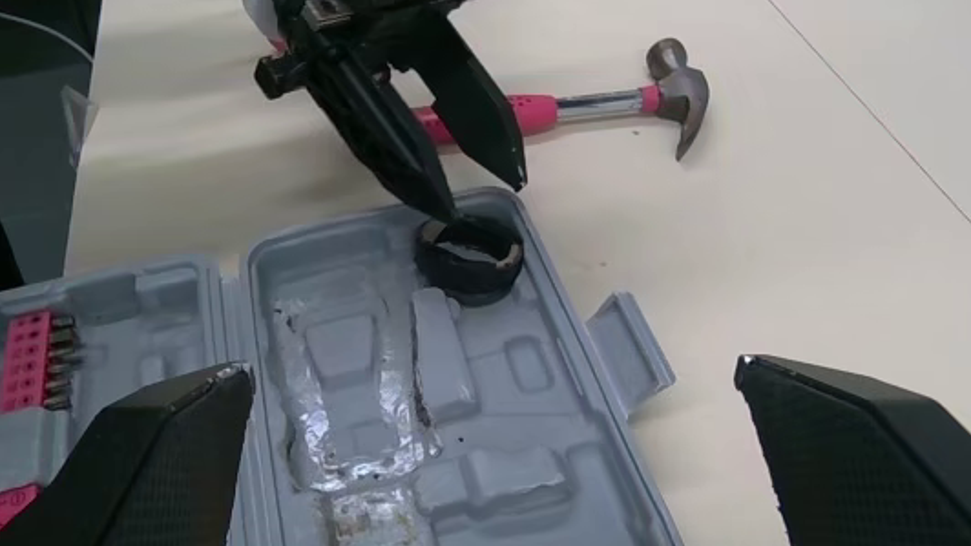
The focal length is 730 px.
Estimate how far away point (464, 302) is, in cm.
29.0
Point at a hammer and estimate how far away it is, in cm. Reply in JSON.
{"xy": [676, 97], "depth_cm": 36.4}
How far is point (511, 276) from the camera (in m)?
0.290
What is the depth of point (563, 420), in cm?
25.5
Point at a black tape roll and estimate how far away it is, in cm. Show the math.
Position in the image: (469, 280)
Edges: (417, 261), (522, 261)
Apparent span = 522 − 417 = 105 px
True span ≈ 4.2 cm
Depth = focal length × true span ÷ apparent span = 730 × 4.2 ÷ 105 = 29.2 cm
